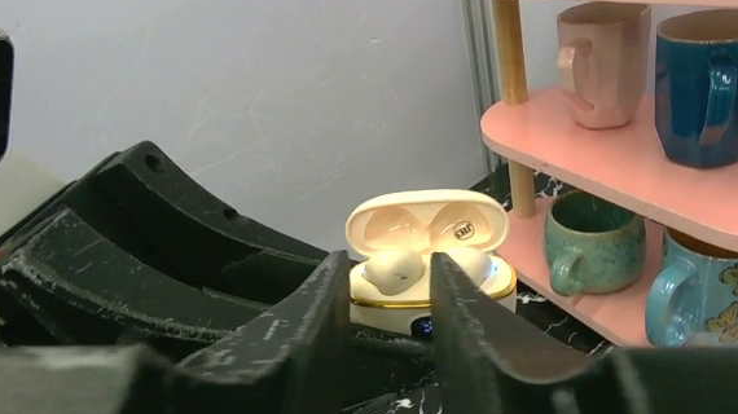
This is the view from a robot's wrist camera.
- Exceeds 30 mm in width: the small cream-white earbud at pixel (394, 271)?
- no
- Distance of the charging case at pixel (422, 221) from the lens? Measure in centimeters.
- About 16.3 cm from the camera.
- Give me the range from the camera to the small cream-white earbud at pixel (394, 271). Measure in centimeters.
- Its depth is about 15.2 cm.
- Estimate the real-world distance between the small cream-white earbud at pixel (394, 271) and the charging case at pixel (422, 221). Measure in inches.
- It comes to 0.8 in.
